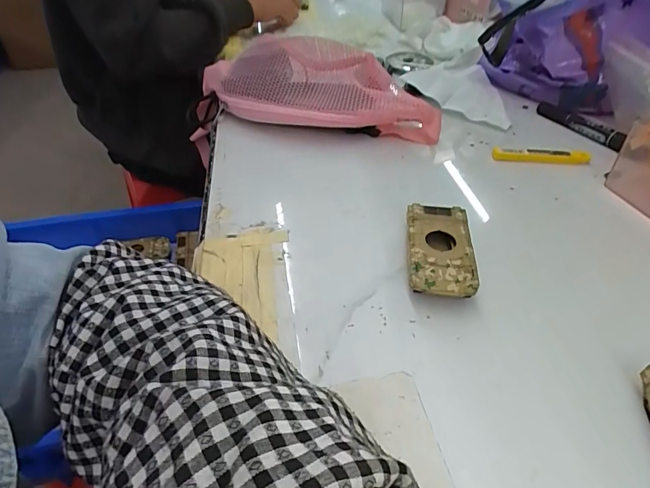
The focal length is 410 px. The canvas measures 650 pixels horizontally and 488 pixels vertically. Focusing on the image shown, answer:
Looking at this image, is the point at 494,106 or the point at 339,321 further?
the point at 494,106

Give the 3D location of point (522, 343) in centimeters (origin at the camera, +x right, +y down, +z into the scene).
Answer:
(13.9, 7.0, 29.2)

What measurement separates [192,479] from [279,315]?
0.610 ft

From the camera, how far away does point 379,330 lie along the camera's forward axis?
29.7 cm

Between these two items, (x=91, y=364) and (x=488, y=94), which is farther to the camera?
(x=488, y=94)

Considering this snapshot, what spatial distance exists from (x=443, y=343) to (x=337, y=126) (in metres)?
0.293

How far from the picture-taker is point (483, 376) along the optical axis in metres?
0.274

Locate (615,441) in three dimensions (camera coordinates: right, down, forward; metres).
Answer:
(0.170, 0.116, 0.243)

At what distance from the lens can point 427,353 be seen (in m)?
0.285

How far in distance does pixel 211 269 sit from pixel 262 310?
6.6 cm

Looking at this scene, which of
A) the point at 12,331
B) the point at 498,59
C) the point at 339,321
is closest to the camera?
the point at 12,331

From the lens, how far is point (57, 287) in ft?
0.804

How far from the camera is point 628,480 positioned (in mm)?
225

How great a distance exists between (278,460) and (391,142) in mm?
424

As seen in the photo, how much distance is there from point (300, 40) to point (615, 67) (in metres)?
0.379

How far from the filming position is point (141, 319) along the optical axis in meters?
0.218

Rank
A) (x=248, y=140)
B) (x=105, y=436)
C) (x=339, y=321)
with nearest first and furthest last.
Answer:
(x=105, y=436)
(x=339, y=321)
(x=248, y=140)

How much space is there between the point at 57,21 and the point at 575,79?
78.4cm

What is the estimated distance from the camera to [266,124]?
505 millimetres

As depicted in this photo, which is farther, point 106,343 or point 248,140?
point 248,140

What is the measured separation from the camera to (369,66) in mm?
501

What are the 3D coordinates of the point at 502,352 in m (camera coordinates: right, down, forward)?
(0.122, 0.075, 0.285)

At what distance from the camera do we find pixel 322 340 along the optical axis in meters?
0.292
